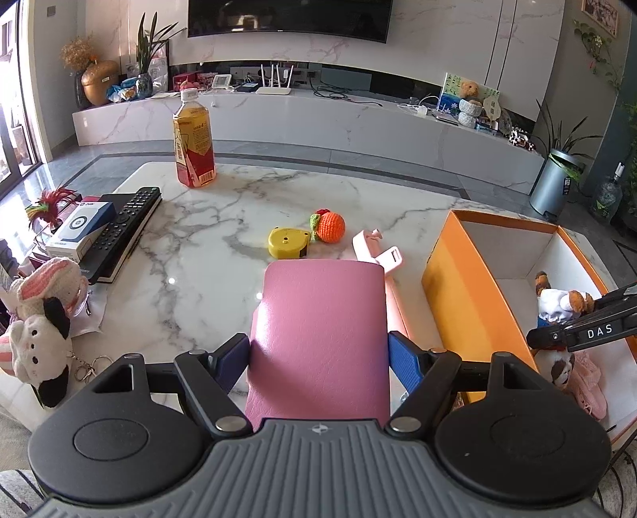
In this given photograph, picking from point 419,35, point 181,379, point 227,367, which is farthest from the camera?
point 419,35

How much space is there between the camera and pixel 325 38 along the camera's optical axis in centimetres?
137.7

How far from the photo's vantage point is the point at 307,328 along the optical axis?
13.4 centimetres

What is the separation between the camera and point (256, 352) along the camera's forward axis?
0.431 ft

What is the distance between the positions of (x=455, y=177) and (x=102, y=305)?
1806 millimetres

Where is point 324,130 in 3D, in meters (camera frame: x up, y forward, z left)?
(0.772, 1.569, -0.029)

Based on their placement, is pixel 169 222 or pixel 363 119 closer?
pixel 169 222

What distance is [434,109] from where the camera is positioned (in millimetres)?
1577

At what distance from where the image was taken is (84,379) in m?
0.23

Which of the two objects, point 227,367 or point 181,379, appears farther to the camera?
point 227,367

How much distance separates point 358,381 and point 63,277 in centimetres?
32.4

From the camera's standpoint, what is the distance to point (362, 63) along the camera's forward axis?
4.836 ft

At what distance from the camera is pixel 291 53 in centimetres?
146.2

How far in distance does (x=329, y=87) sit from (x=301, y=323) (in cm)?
191.4

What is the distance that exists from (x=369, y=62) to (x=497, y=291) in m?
1.76

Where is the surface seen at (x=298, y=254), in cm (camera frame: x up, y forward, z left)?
(1.6, 38.3, 2.7)

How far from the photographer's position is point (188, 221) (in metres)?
0.43

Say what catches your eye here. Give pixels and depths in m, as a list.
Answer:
- marble table (199, 255): 0.379 m
- pink leather pouch (319, 338): 0.130 m
- remote (120, 230): 0.355 m
- yellow tape measure (287, 241): 0.386 m
- tea bottle (193, 143): 0.438 m
- orange box (466, 294): 0.273 m
